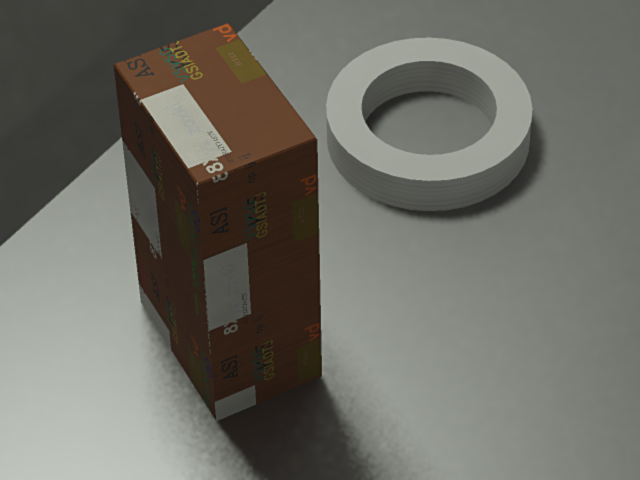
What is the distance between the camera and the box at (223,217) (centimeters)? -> Maybe 97.3cm.
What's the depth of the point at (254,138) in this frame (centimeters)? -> I'd say 96.8cm.
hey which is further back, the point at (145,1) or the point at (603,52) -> The more distant is the point at (145,1).
